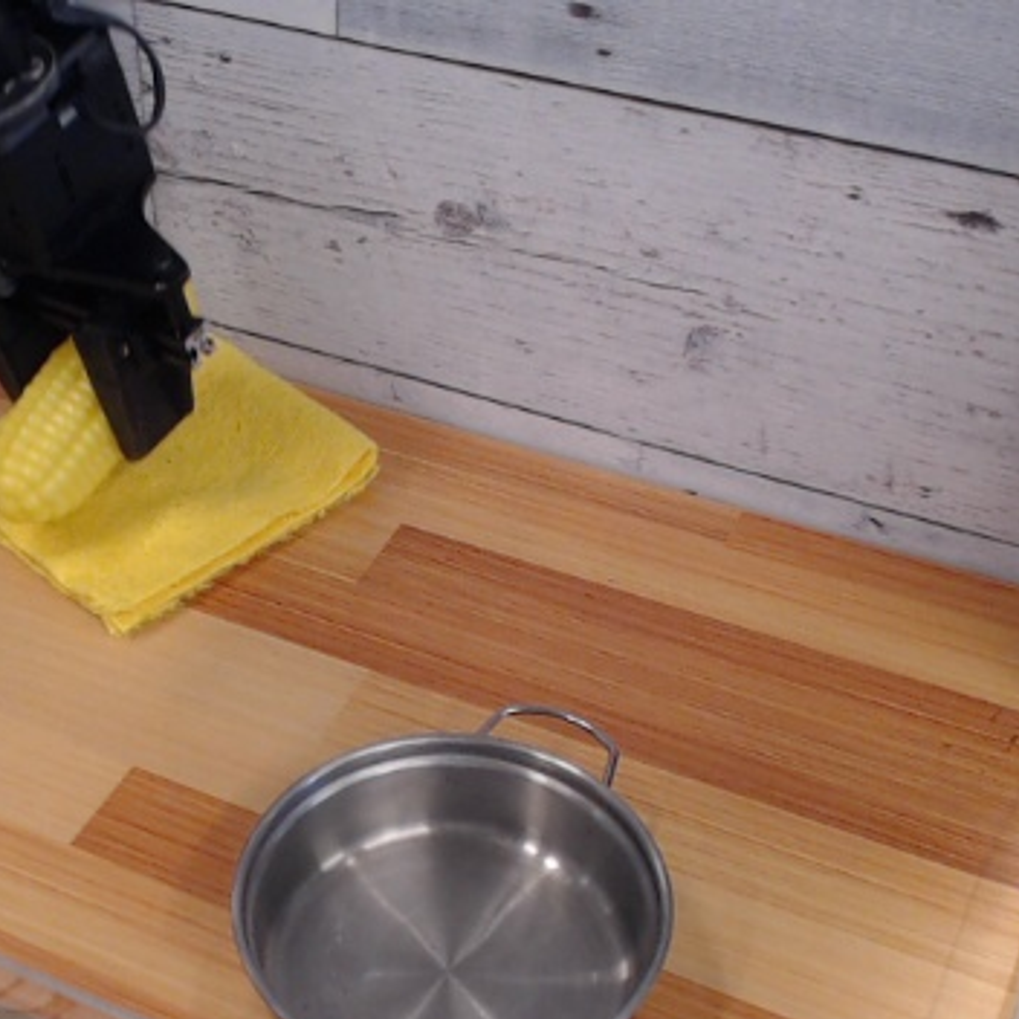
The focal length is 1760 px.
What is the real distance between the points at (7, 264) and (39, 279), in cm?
2.2
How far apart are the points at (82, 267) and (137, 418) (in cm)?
4.6
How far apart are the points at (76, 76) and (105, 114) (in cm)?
1.5
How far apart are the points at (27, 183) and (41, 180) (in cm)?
0.5
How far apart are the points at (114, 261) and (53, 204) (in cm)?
2.1
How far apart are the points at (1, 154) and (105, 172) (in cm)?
3.6
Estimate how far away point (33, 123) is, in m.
0.438
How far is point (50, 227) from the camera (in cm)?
45.6
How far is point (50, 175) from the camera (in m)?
0.449
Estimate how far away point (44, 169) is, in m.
0.447
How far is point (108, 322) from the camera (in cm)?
46.4
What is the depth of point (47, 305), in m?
0.488
